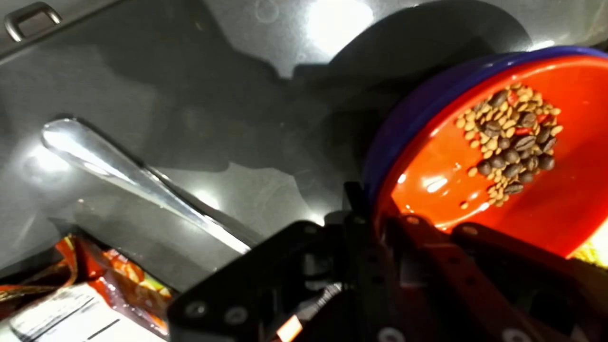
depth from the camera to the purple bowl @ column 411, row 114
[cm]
~13.8 cm

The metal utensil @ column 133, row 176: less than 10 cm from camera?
nope

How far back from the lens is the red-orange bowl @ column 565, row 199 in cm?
~19.3 cm

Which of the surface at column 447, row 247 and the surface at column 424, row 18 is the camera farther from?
the surface at column 424, row 18

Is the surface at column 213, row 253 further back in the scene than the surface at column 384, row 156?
yep

